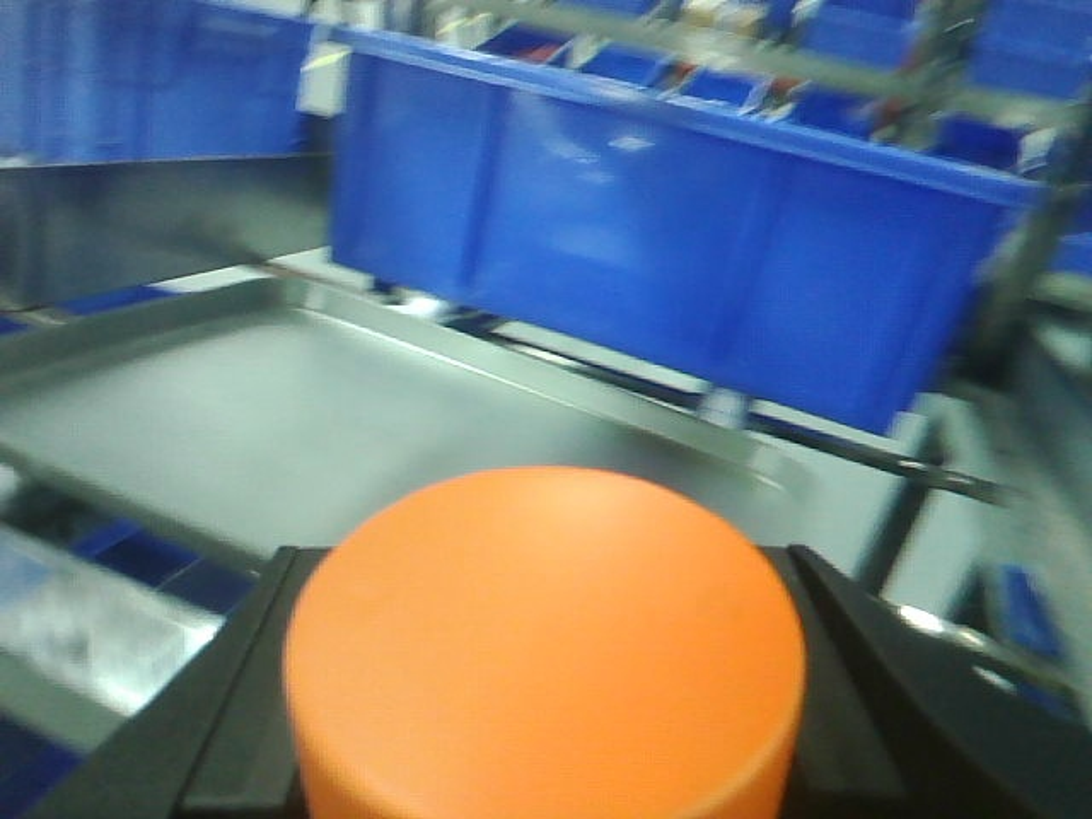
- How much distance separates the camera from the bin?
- 560 millimetres.
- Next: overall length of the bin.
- 441 millimetres.
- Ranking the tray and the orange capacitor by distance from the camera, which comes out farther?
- The tray.
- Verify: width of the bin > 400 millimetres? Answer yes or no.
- No.
